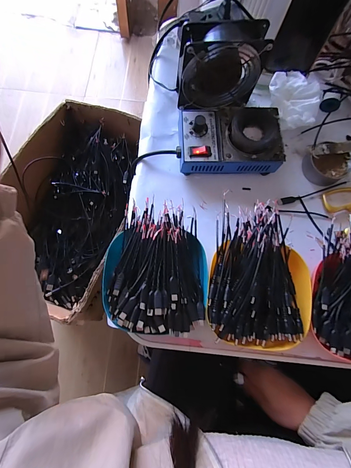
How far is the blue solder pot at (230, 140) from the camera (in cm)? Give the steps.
Opposite edges: (179, 141), (282, 141)
Actual size ≈ 15.9 cm
Size in pixels = 282 − 179 = 103 px
Focal length ≈ 260 px
Distance from the camera = focal length × actual size ÷ size in pixels = 260 × 15.9 ÷ 103 = 40.1 cm
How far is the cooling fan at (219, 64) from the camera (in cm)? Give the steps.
Opposite edges: (179, 49), (271, 49)
Actual size ≈ 13.9 cm
Size in pixels = 271 − 179 = 92 px
Distance from the camera = focal length × actual size ÷ size in pixels = 260 × 13.9 ÷ 92 = 39.3 cm
